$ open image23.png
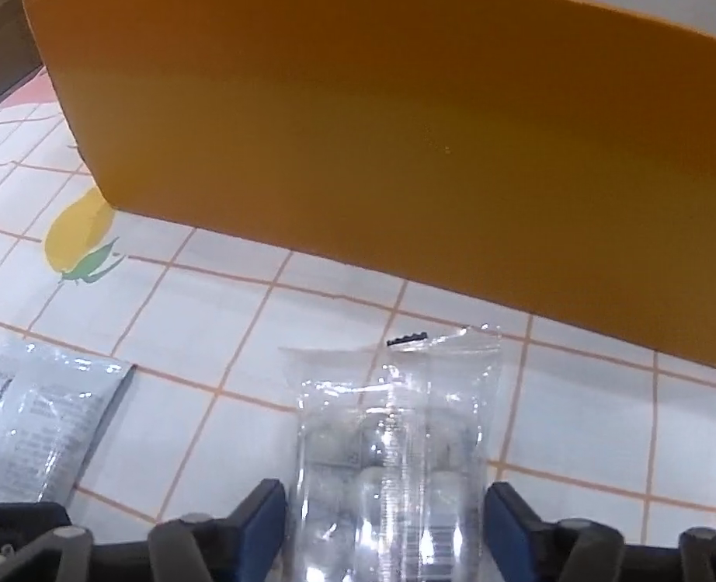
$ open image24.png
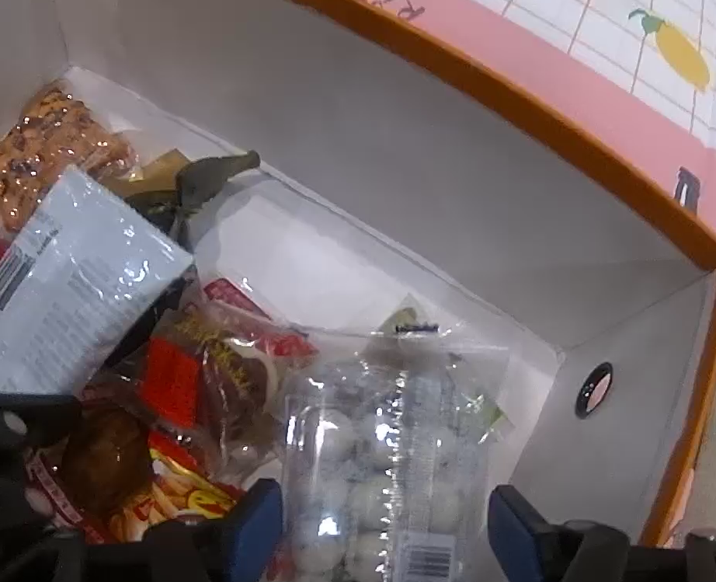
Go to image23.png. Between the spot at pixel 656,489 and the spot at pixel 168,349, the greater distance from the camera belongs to the spot at pixel 168,349.
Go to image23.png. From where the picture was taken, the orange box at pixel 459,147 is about 16.4 cm away.
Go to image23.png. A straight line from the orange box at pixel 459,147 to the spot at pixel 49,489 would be 16.7 cm long.
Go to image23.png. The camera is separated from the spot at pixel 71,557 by 7.4 cm.
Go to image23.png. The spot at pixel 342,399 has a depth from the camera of 15.2 cm.
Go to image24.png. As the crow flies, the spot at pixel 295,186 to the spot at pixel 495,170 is 10.2 cm.
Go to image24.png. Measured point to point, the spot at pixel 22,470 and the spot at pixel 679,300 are 19.5 cm apart.
